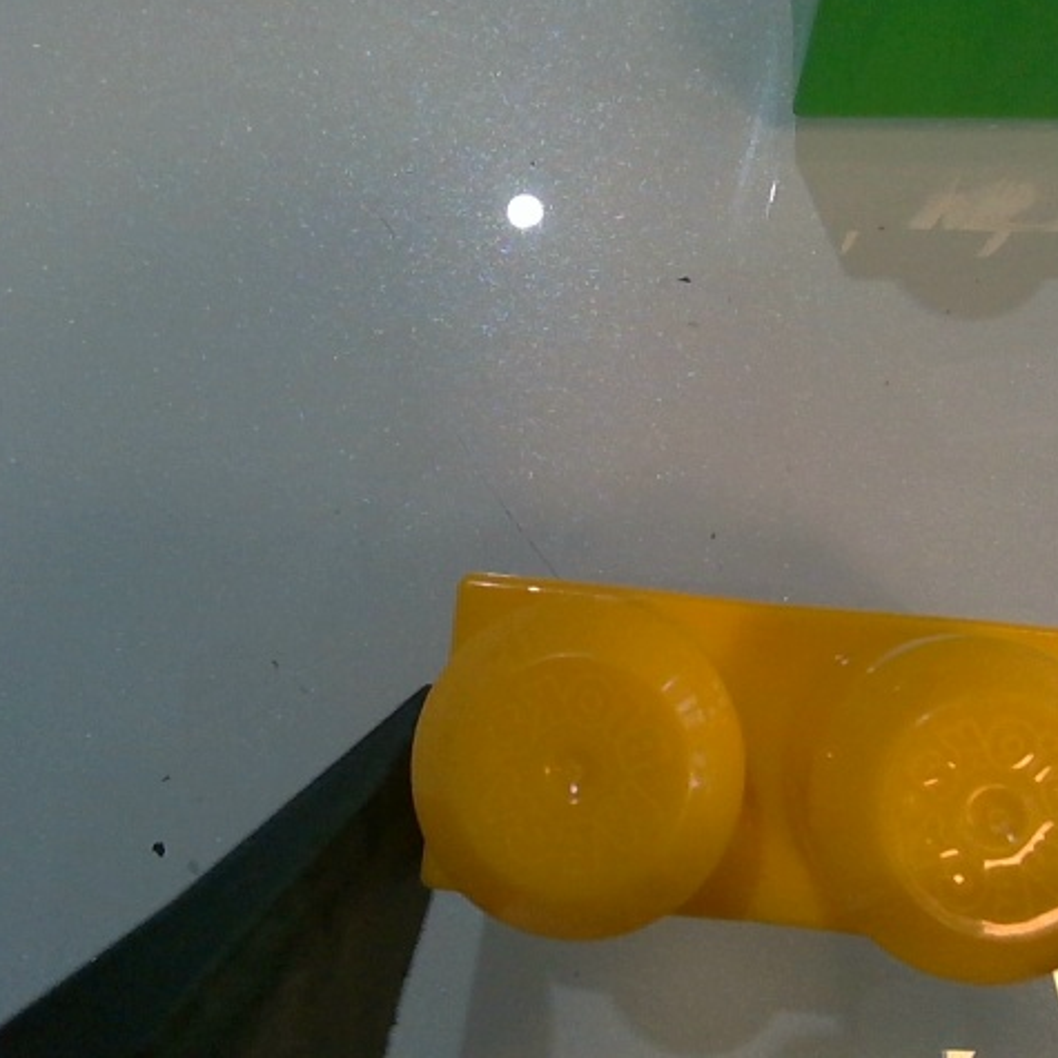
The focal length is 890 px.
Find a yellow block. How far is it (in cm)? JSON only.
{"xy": [916, 785], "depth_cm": 6.5}
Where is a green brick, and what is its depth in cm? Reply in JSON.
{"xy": [892, 54], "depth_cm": 12.0}
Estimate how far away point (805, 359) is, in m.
0.134
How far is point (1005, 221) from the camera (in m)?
0.136
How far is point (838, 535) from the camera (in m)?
0.129
